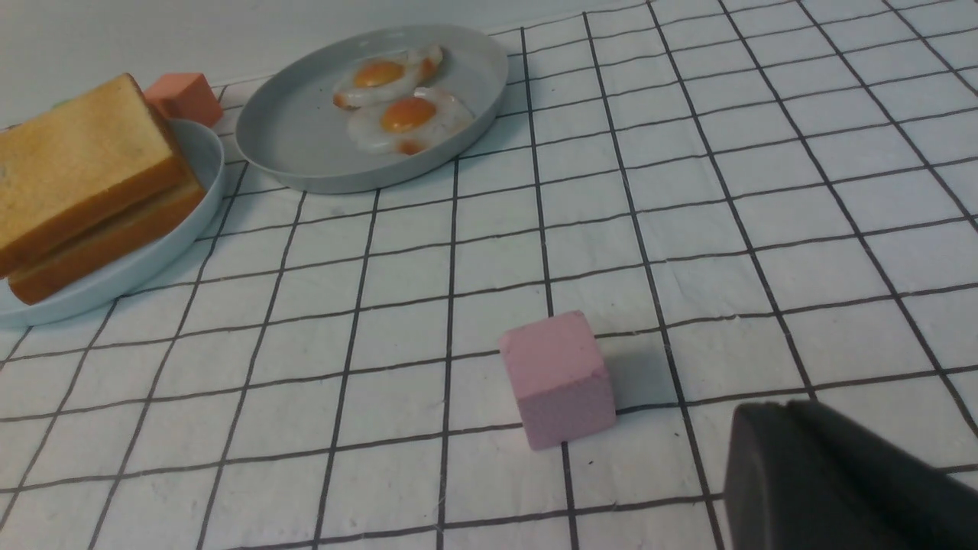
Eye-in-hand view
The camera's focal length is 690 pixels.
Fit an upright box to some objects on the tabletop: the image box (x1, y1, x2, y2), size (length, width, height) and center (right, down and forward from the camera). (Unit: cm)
pink cube: [499, 311, 616, 450], [3.4, 3.3, 3.6], [2.7, 4.3, 26.4] cm

